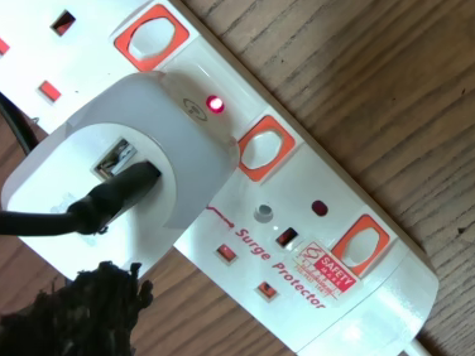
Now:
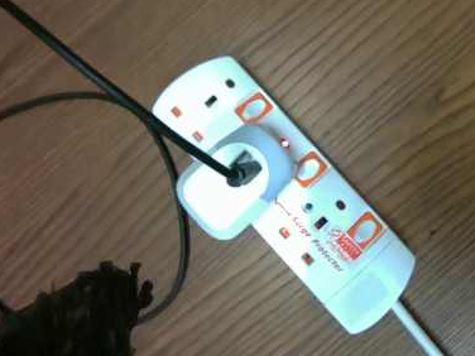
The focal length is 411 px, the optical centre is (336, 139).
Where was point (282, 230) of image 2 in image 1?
[222, 249]
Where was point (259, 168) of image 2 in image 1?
[155, 175]
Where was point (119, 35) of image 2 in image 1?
out of view
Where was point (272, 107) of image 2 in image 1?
[187, 34]
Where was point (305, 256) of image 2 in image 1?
[262, 288]
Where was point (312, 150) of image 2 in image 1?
[267, 113]
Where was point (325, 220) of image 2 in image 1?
[293, 232]
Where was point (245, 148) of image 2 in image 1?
[122, 135]
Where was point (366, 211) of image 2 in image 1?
[363, 214]
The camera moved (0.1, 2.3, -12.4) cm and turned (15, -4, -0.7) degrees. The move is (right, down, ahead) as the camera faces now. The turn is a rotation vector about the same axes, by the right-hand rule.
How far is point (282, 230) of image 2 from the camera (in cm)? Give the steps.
Same point in image 1: (222, 249)
Lens distortion: small
Corrected for the turn = (222, 249) rotated by (-15, 4, 0.7) degrees = (239, 371)
Disparity in y = 371 − 230 = 141 px
Pixels from centre = 371 − 139 = 232 px
Depth = (focal length × move down − pixels from centre × move ahead) / disparity = (411 × 2.3 − 232 × (-12.4)) / 141 = (945.3 − (-2876.8)) / 141 = 3822.1 / 141 = 27.1 cm
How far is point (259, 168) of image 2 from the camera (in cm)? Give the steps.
Same point in image 1: (155, 175)
Lens distortion: small
Corrected for the turn = (155, 175) rotated by (-15, 4, 0.7) degrees = (178, 284)
Disparity in y = 284 − 168 = 116 px
Pixels from centre = 284 − 139 = 145 px
Depth = (focal length × move down − pixels from centre × move ahead) / disparity = (411 × 2.3 − 145 × (-12.4)) / 116 = (945.3 − (-1798)) / 116 = 2743.3 / 116 = 23.6 cm
